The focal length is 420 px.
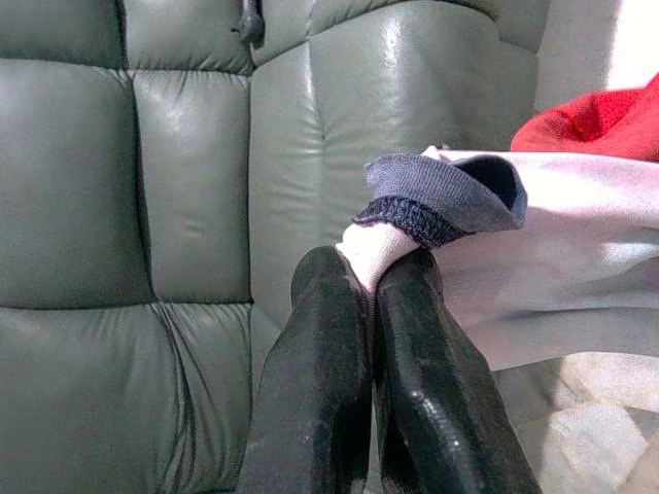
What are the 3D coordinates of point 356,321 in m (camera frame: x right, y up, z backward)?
(0.004, -0.012, -0.067)

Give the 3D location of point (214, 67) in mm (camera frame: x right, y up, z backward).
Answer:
(-251, 386, -879)

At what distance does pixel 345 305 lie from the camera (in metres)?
0.069

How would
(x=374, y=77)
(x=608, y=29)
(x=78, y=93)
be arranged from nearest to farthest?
(x=374, y=77), (x=608, y=29), (x=78, y=93)

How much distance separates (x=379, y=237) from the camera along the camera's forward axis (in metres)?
0.079

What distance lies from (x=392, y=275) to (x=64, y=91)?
3.247 feet

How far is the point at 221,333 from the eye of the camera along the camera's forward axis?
957 mm

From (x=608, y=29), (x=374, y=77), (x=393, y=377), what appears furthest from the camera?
(x=608, y=29)

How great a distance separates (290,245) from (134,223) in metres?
0.408

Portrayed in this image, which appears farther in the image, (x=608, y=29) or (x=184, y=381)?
(x=184, y=381)

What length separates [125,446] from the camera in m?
0.919

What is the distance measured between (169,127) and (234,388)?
0.603 m

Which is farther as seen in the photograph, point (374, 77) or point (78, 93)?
point (78, 93)

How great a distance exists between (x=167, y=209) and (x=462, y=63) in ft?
2.199

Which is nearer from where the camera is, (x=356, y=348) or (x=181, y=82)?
(x=356, y=348)

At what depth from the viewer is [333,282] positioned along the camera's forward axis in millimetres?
73

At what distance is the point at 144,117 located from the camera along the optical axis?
0.886 meters

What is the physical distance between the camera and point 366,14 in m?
0.539

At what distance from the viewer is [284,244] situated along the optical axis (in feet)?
2.523

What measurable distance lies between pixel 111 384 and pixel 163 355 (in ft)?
0.389

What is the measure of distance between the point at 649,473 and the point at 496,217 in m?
0.895

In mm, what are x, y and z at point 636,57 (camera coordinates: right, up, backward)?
(495, 308, -659)

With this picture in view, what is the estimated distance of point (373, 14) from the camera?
0.529 metres
